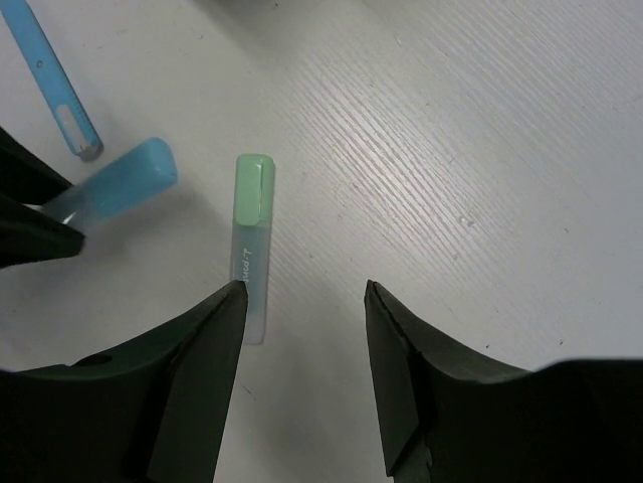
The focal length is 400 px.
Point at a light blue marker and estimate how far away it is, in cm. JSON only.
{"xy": [83, 141], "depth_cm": 25.4}
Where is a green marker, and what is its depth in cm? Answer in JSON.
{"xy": [255, 168], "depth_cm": 24.1}
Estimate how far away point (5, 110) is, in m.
0.271
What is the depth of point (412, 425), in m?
0.076
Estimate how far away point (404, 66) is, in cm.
24.5
